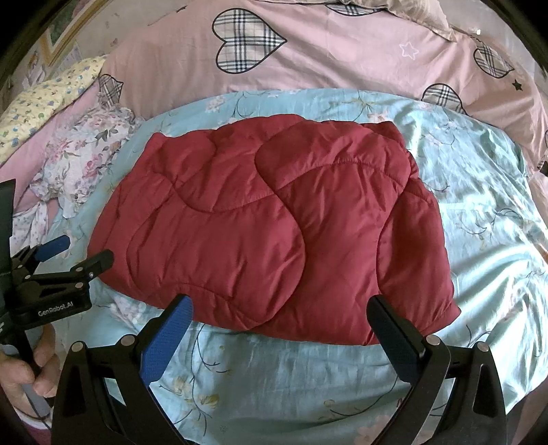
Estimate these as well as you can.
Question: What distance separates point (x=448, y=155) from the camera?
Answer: Roughly 0.318 m.

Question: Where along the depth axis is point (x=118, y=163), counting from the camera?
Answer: It's roughly 0.497 m from the lens.

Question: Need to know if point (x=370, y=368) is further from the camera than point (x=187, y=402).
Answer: no

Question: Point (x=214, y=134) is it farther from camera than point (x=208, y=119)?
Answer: no

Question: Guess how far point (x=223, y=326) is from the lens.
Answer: Depth: 0.191 m.

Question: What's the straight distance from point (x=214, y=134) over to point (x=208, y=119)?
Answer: Just about 0.240 m.

